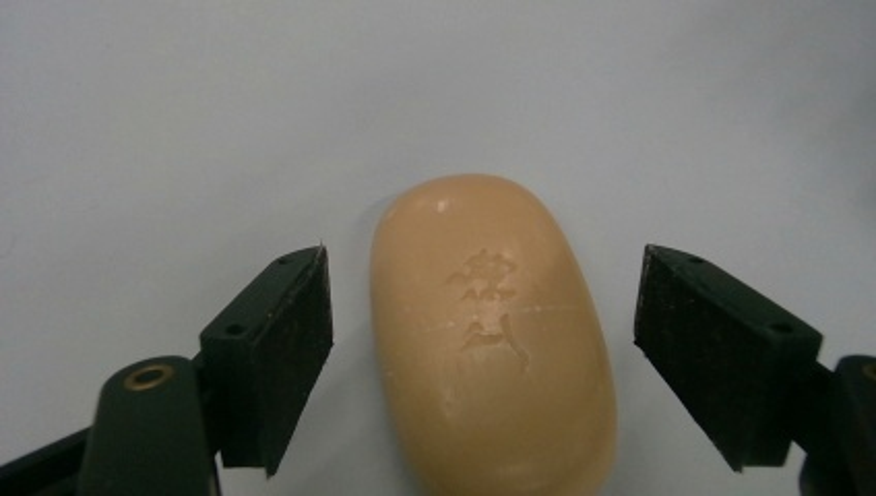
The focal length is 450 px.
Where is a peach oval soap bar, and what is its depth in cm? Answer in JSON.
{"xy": [490, 346], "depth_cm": 10.2}
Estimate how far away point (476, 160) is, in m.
0.16
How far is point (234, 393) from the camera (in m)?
0.07
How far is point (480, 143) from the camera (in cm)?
15.9
